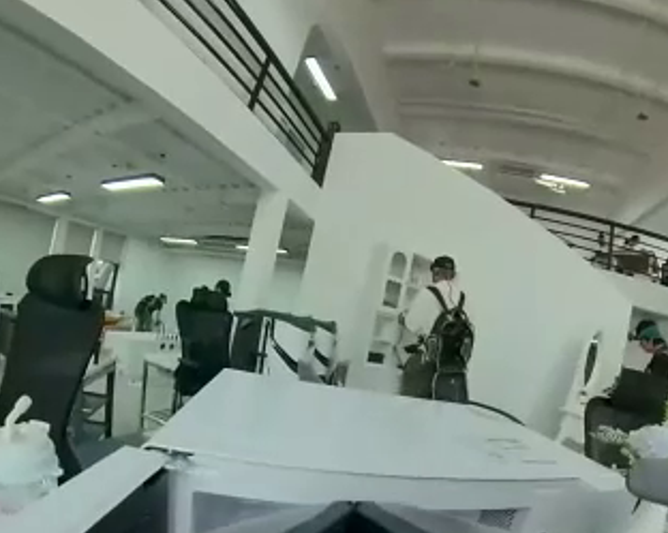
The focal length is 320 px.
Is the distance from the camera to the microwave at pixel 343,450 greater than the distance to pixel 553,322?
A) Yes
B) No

B

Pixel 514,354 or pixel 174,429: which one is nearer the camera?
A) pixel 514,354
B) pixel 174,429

B

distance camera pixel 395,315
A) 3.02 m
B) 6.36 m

A

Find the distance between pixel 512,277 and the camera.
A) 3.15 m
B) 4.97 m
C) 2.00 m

A

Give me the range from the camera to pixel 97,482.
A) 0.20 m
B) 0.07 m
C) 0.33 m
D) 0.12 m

D

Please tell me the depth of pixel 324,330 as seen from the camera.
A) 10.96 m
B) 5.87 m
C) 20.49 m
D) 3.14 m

D

